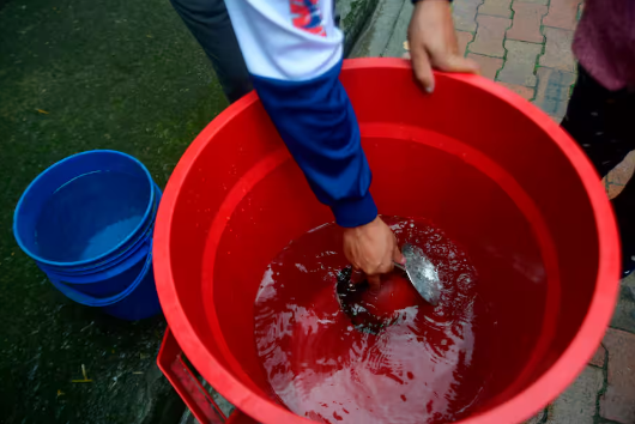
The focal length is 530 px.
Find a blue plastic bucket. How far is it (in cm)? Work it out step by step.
Pixel: (92, 226)
Opposite edges: (70, 157), (120, 316)
Size in pixels = √((120 − 70)² + (316 − 157)²) = 167 px
Real size ≈ 36.9 cm
Distance = focal length × real size ÷ size in pixels = 530 × 36.9 ÷ 167 = 117.1 cm
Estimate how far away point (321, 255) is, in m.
1.297
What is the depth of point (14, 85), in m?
1.729
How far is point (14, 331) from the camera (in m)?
1.237
